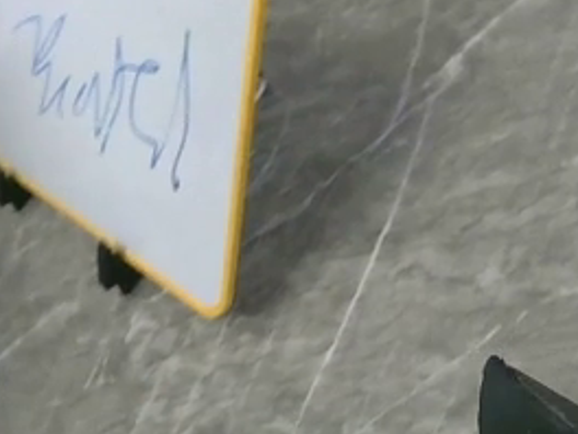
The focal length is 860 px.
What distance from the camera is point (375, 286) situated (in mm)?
480

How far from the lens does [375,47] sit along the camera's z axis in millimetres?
559

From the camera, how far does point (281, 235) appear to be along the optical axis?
1.729 feet

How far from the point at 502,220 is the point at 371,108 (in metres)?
0.121

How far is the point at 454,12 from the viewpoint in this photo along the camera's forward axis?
54.2cm

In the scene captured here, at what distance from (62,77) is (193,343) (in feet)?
0.641

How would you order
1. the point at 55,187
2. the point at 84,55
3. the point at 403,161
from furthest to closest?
the point at 55,187, the point at 84,55, the point at 403,161

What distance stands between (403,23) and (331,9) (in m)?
0.060

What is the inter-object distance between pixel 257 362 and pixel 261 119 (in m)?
0.171

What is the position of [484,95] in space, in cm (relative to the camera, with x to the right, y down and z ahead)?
(11.2, -6.9, 50.2)

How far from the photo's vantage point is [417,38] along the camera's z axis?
546 mm

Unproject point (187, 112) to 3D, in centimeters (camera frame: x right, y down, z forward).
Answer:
(-5.6, -5.6, 47.5)

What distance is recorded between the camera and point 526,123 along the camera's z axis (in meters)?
0.481

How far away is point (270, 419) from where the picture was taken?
47.3cm

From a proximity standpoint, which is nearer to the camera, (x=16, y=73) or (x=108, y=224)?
(x=108, y=224)

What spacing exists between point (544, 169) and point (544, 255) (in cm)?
5.0

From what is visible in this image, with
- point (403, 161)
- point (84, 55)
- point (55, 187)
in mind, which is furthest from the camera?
point (55, 187)

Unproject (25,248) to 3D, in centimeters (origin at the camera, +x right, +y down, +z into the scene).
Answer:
(-19.8, 2.4, 63.8)

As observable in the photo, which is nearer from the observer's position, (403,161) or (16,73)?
(403,161)

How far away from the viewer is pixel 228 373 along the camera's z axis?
19.71 inches

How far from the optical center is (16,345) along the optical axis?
598 millimetres

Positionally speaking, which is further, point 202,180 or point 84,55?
point 84,55

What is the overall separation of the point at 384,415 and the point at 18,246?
0.334 metres
